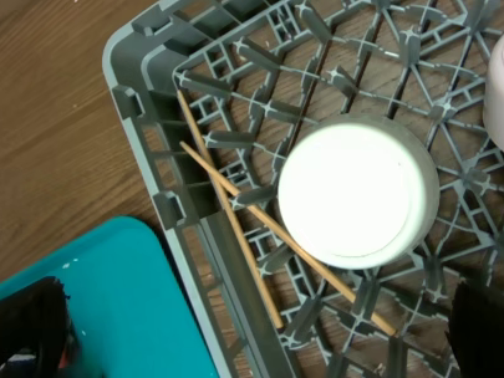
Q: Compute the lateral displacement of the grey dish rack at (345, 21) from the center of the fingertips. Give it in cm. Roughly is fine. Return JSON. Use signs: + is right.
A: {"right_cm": 8}
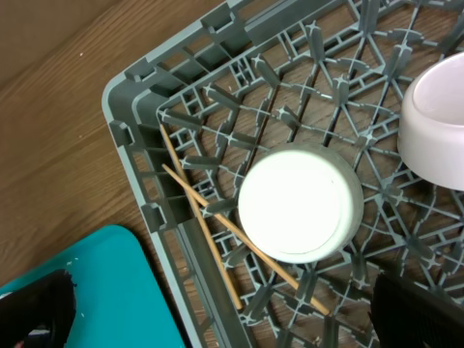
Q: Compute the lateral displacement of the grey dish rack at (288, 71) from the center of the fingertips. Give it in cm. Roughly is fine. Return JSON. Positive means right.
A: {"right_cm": 7}
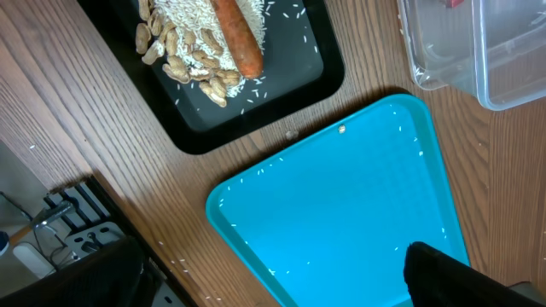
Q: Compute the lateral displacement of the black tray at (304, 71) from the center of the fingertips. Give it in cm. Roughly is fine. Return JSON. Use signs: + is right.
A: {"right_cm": 3}
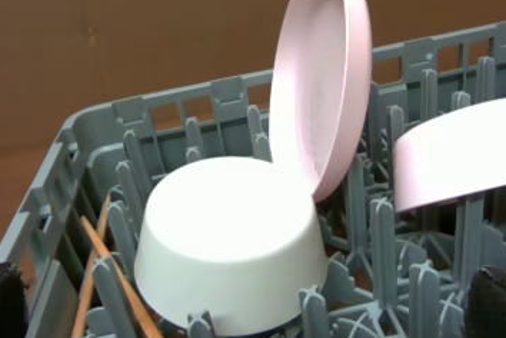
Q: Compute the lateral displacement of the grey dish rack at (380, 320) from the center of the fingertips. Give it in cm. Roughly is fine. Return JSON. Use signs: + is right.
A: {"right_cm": 8}
